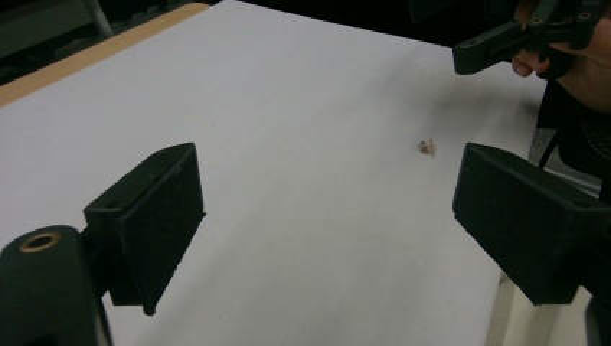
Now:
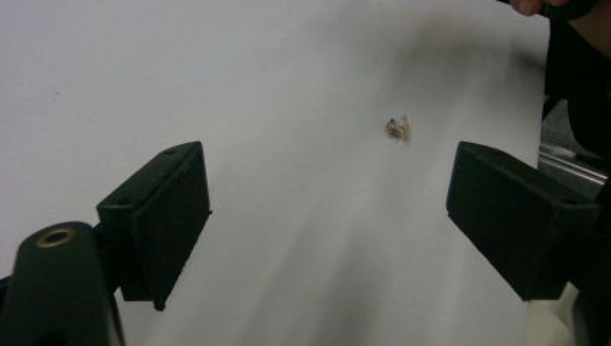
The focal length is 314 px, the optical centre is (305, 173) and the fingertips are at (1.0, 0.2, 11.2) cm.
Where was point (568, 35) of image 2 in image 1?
[558, 89]
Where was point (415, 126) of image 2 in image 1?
[439, 147]
